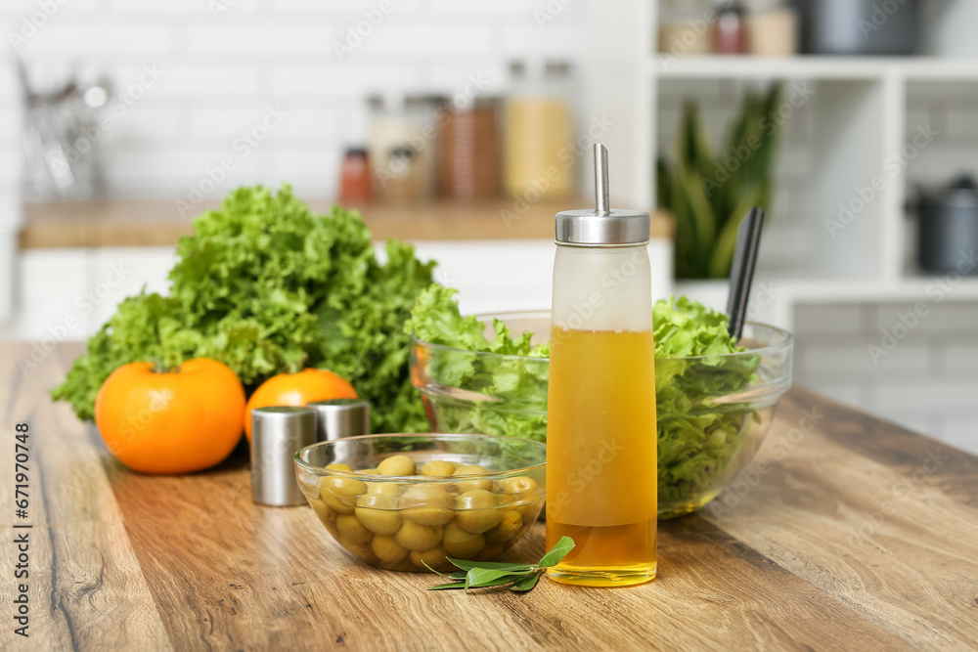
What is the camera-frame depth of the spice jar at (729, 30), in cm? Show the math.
Edges: (730, 0), (732, 54)
Real span across the line of sight ≈ 13.7 cm
Span in pixels = √((732 - 730)² + (54 - 0)²) = 54 px
Focal length ≈ 1000 px
Distance = focal length · real span / span in pixels = 1000 · 13.7 / 54 = 253.7 cm
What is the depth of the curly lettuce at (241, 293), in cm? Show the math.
Edges: (51, 394), (421, 408)
Real span across the line of sight ≈ 38.3 cm
Span in pixels = √((421 - 51)² + (408 - 394)²) = 370 px
Distance = focal length · real span / span in pixels = 1000 · 38.3 / 370 = 103.5 cm
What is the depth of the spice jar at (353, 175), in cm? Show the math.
Edges: (355, 146), (354, 203)
Real span across the line of sight ≈ 15.5 cm
Span in pixels = √((355 - 354)² + (203 - 146)²) = 57 px
Distance = focal length · real span / span in pixels = 1000 · 15.5 / 57 = 271.9 cm
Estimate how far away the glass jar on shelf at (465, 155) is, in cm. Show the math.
Edges: (479, 98), (482, 199)
Real span across the line of sight ≈ 27.9 cm
Span in pixels = √((482 - 479)² + (199 - 98)²) = 101 px
Distance = focal length · real span / span in pixels = 1000 · 27.9 / 101 = 276.2 cm
